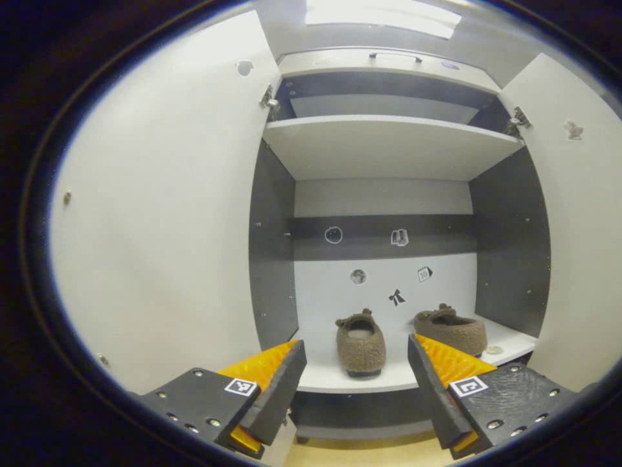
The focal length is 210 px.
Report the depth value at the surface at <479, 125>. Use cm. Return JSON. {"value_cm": 33.4}
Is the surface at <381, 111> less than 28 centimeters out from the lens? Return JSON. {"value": false}
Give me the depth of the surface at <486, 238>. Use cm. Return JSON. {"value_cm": 39.0}
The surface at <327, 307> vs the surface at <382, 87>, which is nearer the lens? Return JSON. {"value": "surface at <382, 87>"}
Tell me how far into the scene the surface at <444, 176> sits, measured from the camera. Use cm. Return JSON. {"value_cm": 45.3}
